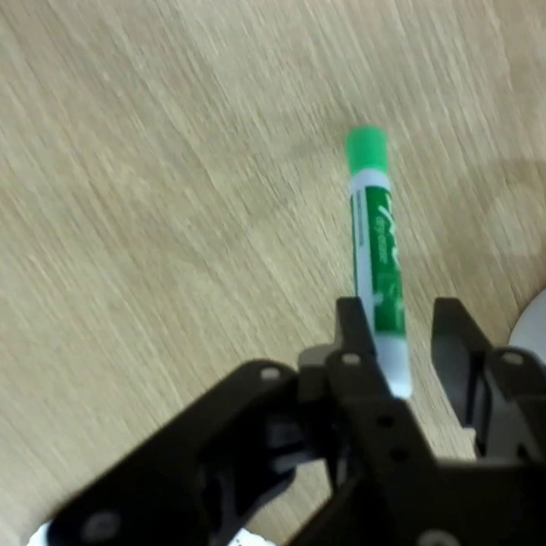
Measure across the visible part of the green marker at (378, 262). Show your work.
Physical size ≈ 1.4 cm
Edges: (354, 265), (397, 260)
Size in the image = sqrt((397 - 354)^2 + (265 - 260)^2) = 43 px
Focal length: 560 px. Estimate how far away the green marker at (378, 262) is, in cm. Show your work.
Depth = focal length * physical size / size in the image = 560 * 1.4 / 43 = 18.2 cm
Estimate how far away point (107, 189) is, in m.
0.25
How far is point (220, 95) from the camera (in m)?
0.24
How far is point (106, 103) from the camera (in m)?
0.24
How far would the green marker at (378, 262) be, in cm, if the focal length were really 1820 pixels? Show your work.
Depth = focal length * physical size / size in the image = 1820 * 1.4 / 43 = 59.3 cm
